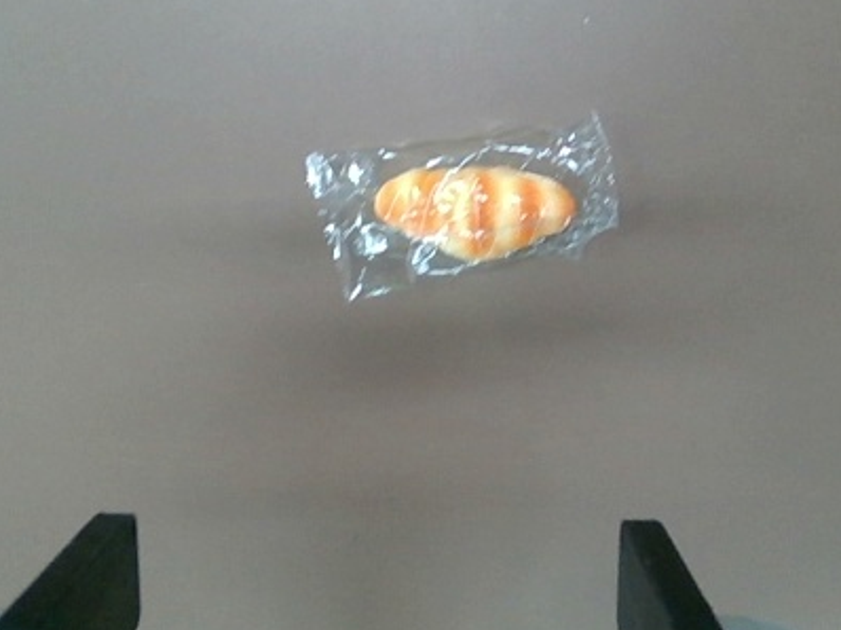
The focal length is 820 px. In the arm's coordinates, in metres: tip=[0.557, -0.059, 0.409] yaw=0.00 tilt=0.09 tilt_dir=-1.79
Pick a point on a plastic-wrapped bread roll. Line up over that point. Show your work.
Plastic-wrapped bread roll: at (468, 208)
Going straight down, the gripper lands at: (422, 154)
Gap right in the image: about 0.030 m
Gap up in the image: about -0.033 m
Image right, in the arm's axes = (cos(yaw), sin(yaw)) = (cos(0.00), sin(0.00)) = (1.000, 0.000)
Image up, in the arm's axes = (-sin(yaw), cos(yaw)) = (0.000, 1.000)
Move = gap right * image right + gap up * image up = 0.030 * (1.000, 0.000) + (-0.033) * (0.000, 1.000) = (0.030, -0.033) m
Goal = tip + move = (0.557, -0.059) + (0.030, -0.033) = (0.587, -0.092) m
Length of the move = sqrt(0.030^2 + (-0.033)^2) = 0.045 m
Lined up before moving (within 0.02 m)? 0.045 >= 0.02, so no
